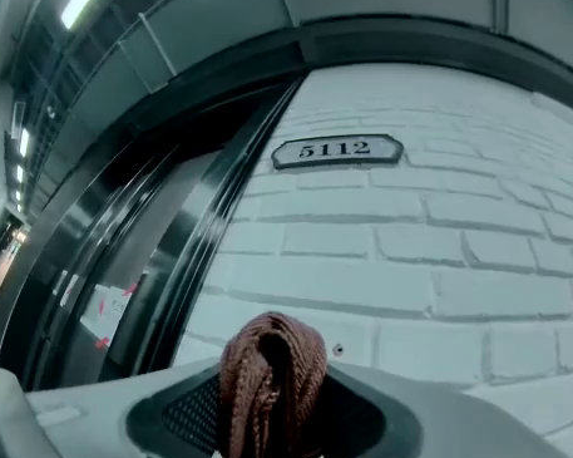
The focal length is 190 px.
Do you think point (310, 314) or point (235, 266) is closer to the camera?

Point (310, 314)

What's the camera depth reading for the bunched reddish-brown knitted cloth near (268, 392)?

Approx. 7.4 cm

please estimate depth for point (246, 232)

Approx. 29.6 cm

is point (230, 291) more distant from the lens than point (295, 200)

No

